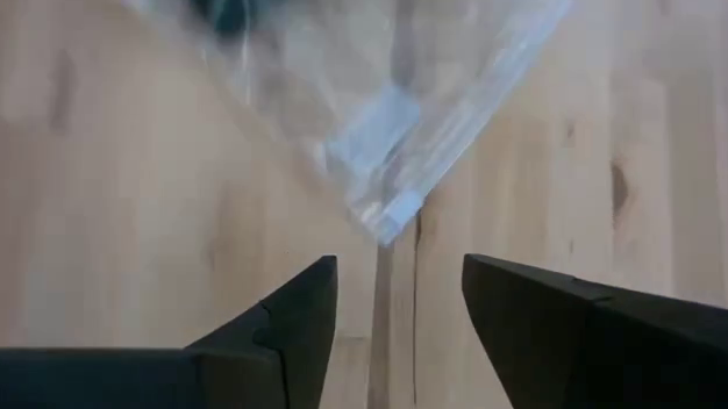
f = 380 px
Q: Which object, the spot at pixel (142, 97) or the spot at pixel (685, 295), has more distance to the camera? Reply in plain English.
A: In this photo, of the spot at pixel (142, 97) and the spot at pixel (685, 295), the more distant one is the spot at pixel (685, 295).
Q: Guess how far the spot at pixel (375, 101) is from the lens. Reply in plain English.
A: The depth of the spot at pixel (375, 101) is 16.5 cm.
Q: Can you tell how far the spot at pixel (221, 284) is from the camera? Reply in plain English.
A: In this image, the depth of the spot at pixel (221, 284) is roughly 13.7 cm.
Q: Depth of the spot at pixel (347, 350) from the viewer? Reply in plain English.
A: In this image, the depth of the spot at pixel (347, 350) is roughly 14.8 cm.
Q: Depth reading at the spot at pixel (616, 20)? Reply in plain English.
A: The spot at pixel (616, 20) has a depth from the camera of 21.9 cm.
